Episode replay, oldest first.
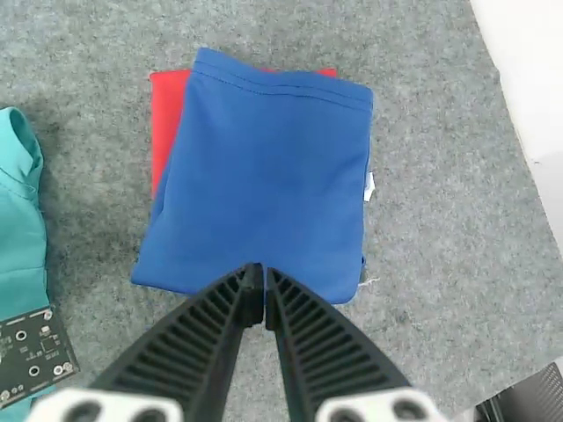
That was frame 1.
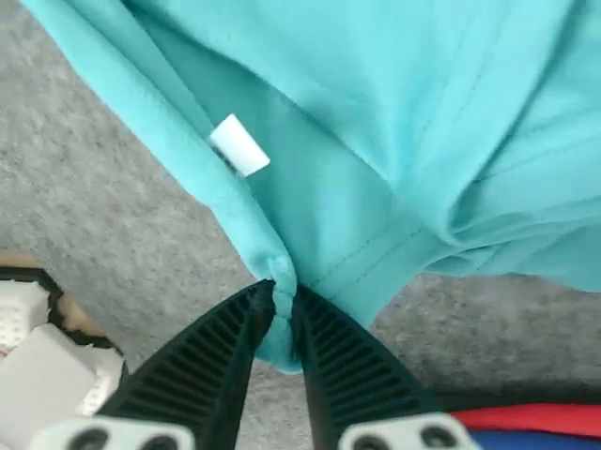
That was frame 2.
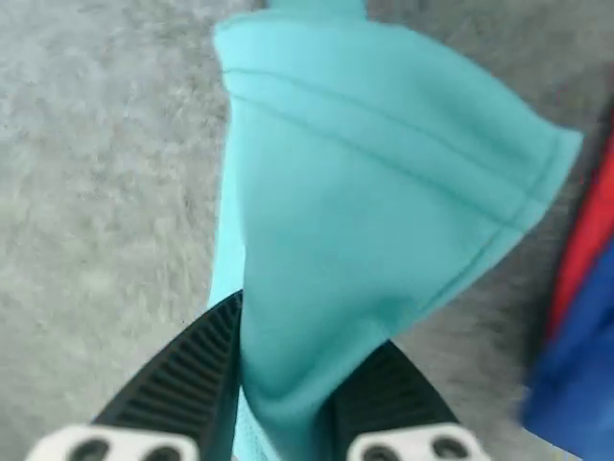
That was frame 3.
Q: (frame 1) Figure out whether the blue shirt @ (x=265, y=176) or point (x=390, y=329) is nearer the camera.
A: blue shirt @ (x=265, y=176)
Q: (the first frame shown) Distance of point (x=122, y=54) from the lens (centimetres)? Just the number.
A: 31.7
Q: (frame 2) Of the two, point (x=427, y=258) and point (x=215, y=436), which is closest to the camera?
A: point (x=215, y=436)
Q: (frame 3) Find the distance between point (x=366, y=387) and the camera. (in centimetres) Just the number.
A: 9.2
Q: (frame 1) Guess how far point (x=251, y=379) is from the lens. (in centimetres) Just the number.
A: 31.5
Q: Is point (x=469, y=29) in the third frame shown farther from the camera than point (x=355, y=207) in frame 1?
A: No.
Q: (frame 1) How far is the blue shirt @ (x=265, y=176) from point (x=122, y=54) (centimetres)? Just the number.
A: 16.1
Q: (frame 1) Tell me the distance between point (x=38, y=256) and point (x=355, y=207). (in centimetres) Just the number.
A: 22.0
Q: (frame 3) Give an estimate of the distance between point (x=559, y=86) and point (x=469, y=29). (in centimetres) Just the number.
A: 4.5
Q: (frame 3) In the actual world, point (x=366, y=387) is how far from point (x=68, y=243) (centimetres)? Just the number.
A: 18.2
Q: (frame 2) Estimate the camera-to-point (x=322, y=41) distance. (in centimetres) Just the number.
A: 12.0
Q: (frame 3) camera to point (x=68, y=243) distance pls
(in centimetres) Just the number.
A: 21.4
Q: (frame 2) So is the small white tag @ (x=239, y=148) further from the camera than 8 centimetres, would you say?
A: Yes.
